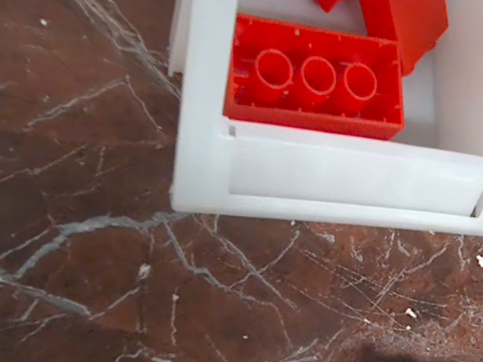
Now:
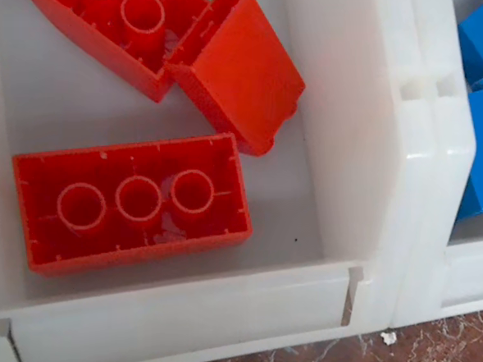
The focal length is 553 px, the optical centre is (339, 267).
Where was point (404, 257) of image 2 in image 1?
out of view
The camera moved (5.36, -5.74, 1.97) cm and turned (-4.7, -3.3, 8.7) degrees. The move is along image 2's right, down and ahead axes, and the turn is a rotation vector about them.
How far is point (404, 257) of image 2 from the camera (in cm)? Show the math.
Same point in image 1: out of view, so can't triangulate
Depth by eye ≈ 15.8 cm
